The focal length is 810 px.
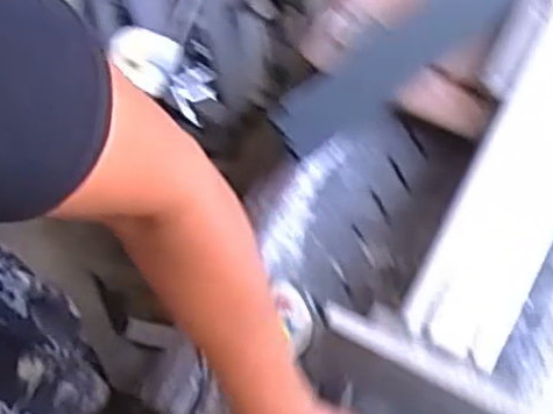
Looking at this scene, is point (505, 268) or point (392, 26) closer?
point (505, 268)

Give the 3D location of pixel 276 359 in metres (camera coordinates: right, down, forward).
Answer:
(0.000, 0.098, 0.516)

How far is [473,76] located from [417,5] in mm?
107

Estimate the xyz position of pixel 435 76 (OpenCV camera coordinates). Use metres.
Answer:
(0.159, -0.131, 0.802)

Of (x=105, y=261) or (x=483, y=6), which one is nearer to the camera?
(x=483, y=6)

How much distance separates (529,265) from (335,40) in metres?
0.304

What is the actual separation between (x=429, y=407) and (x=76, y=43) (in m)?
0.521

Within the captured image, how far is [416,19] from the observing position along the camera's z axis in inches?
32.57

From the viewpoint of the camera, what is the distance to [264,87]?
94.0 cm

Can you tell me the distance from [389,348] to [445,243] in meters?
0.152

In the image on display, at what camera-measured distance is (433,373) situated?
0.591 m

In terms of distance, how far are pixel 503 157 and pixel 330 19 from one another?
0.750 ft

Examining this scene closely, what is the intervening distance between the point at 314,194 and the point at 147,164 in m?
0.424

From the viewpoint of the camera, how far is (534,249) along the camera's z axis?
0.706 meters

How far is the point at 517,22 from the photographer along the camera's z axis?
2.592 feet

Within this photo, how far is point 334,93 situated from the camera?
80.1 cm

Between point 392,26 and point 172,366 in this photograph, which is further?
point 392,26

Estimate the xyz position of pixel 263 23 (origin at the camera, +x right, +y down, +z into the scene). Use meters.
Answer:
(-0.016, -0.225, 0.985)

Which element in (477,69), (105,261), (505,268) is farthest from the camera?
(105,261)

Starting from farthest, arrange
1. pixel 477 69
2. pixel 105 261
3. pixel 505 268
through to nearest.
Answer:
pixel 105 261
pixel 477 69
pixel 505 268

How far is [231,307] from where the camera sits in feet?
1.572

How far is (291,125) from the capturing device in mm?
761

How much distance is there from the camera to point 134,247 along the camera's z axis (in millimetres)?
463
